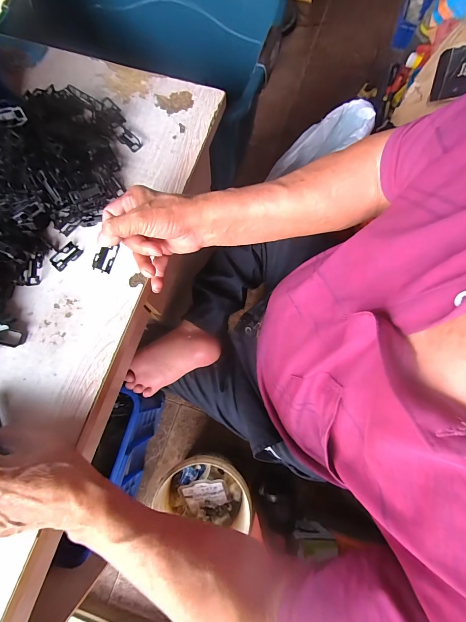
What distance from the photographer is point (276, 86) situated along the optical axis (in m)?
1.463

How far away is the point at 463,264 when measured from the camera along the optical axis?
0.176m

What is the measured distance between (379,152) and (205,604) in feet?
1.515

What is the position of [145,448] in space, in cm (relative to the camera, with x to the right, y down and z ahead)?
(-30.6, 48.2, 101.6)

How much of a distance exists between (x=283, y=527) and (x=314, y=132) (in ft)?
3.538

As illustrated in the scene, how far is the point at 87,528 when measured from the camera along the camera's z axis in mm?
274

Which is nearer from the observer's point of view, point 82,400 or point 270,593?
point 270,593

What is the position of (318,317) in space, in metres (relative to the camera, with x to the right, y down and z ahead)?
(0.095, 0.007, 0.321)

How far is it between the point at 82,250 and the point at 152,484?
3.020ft

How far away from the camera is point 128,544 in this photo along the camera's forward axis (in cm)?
27.2

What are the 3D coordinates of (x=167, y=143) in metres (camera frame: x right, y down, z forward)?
(-0.100, -0.257, 0.446)

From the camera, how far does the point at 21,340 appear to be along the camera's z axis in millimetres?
362

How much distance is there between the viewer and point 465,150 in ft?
0.689

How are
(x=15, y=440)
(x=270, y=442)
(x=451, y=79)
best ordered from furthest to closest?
1. (x=451, y=79)
2. (x=270, y=442)
3. (x=15, y=440)

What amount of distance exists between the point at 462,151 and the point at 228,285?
0.407 m

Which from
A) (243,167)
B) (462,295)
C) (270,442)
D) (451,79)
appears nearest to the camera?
(462,295)

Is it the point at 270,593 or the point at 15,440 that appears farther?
the point at 15,440

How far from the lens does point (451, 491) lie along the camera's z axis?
0.161m

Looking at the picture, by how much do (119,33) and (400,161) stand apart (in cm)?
93.6

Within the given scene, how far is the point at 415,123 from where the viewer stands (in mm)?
275

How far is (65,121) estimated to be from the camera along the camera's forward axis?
416 millimetres

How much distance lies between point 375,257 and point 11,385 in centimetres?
42.2

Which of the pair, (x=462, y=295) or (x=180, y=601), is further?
(x=180, y=601)
